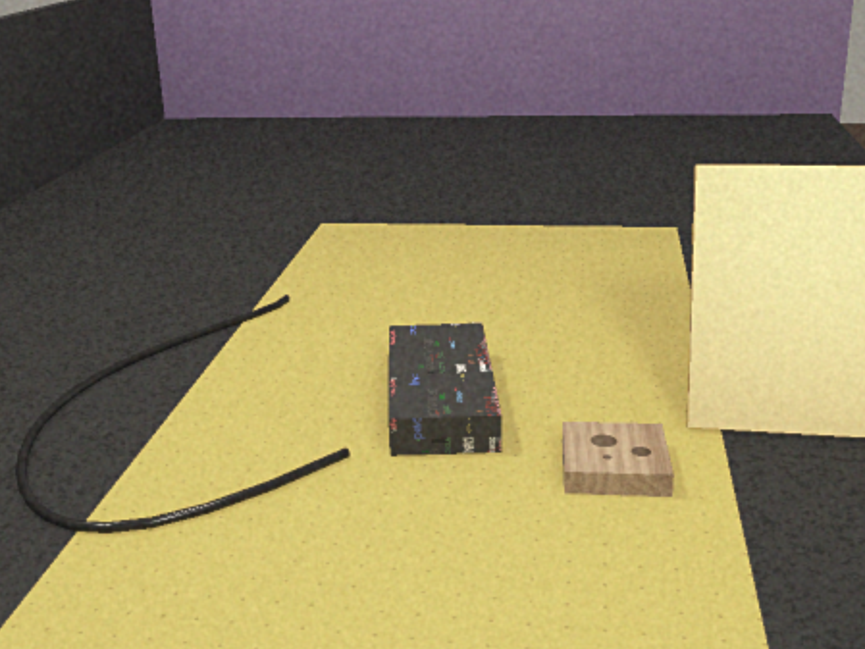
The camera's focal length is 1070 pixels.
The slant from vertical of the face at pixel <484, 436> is 0 deg.
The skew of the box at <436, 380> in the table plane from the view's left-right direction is 88 deg.
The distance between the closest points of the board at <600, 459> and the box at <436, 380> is 0.037 m.
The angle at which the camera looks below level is 23 deg.
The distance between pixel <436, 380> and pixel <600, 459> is 0.127 m.
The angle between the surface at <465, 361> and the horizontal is 0 deg.
